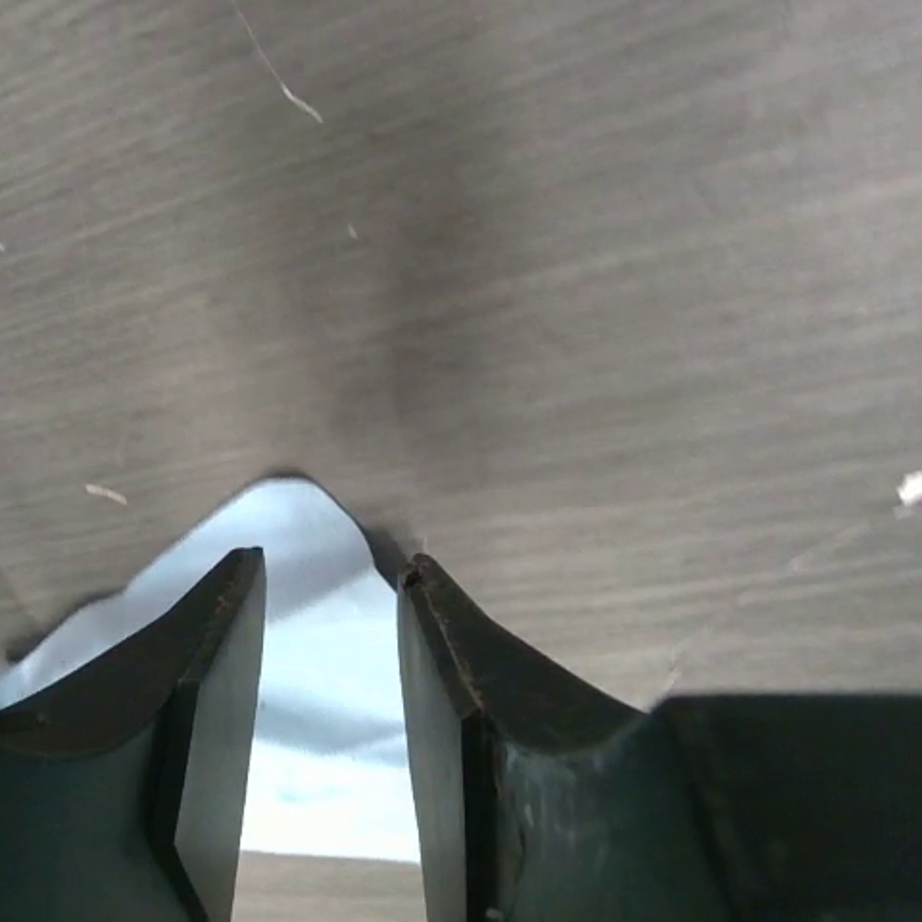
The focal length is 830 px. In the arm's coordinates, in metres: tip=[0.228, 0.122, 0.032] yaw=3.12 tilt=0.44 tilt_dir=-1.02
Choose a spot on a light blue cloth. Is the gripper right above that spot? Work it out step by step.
Light blue cloth: pixel (331, 796)
Going straight down, the gripper lands at: (357, 499)
Gap right in the image: about -0.007 m
Gap up in the image: about -0.094 m
Image right, in the arm's axes = (cos(yaw), sin(yaw)) = (cos(3.12), sin(3.12)) = (-1.000, 0.022)
Image up, in the arm's axes = (-sin(yaw), cos(yaw)) = (-0.022, -1.000)
Move = gap right * image right + gap up * image up = -0.007 * (-1.000, 0.022) + (-0.094) * (-0.022, -1.000) = (0.009, 0.094) m
New position = tip + move = (0.228, 0.122) + (0.009, 0.094) = (0.237, 0.216) m
Length of the move = sqrt(0.009^2 + 0.094^2) = 0.094 m
Lined up (within 0.02 m)? 0.094 >= 0.02, so no
